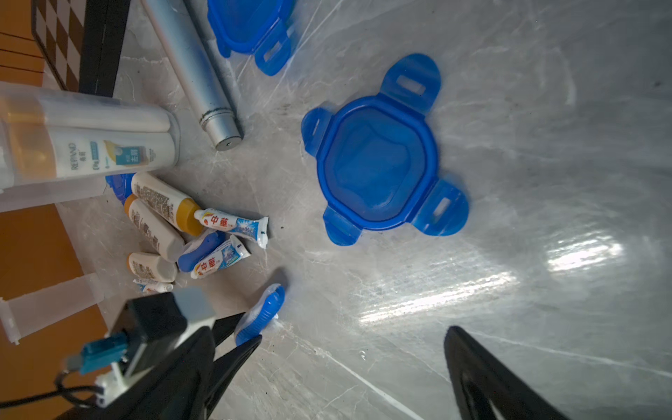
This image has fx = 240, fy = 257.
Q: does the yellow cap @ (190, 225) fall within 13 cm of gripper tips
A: Nope.
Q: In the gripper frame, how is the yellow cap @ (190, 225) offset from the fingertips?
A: Left 16.2 cm, down 5.4 cm, forward 17.0 cm.
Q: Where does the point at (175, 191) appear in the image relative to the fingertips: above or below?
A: Above.
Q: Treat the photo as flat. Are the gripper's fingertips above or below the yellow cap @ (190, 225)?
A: Below.
